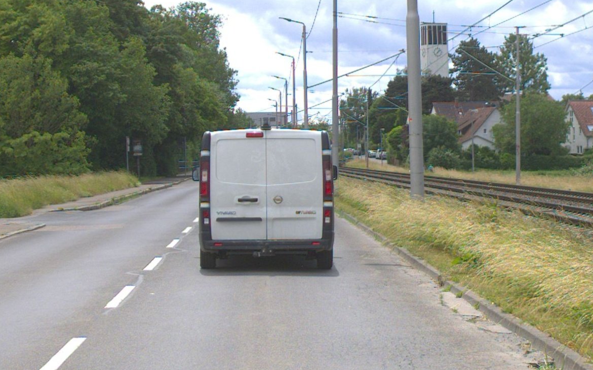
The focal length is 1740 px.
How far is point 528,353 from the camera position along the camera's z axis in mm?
13958

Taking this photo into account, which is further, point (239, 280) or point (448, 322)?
point (239, 280)

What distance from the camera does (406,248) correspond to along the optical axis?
28752mm

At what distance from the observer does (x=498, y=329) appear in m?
16.0

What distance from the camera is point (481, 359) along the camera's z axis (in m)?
13.6

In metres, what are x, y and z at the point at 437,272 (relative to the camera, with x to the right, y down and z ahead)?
(1.94, 1.19, 23.80)

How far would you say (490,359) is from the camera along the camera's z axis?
1352cm

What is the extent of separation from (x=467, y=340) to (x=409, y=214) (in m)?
15.0

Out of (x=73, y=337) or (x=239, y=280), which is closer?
(x=73, y=337)

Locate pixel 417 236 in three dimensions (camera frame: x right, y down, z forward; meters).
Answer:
(1.81, 0.77, 26.03)

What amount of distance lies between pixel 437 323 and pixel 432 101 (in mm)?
13295

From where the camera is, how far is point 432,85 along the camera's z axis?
1164 inches

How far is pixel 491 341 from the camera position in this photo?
49.1ft

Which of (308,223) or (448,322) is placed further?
(308,223)

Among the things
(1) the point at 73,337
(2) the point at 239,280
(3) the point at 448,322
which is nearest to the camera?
(1) the point at 73,337

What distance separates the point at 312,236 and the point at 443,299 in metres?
3.56

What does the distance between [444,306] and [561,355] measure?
18.3 ft

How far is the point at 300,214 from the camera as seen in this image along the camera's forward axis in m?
22.6

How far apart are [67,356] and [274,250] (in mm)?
8998

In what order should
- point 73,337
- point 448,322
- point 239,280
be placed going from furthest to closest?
point 239,280, point 448,322, point 73,337

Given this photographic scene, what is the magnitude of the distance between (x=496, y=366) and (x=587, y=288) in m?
0.98

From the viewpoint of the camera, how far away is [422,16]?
96.6 ft

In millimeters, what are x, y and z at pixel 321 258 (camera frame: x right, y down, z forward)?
(321, 949, 22633)
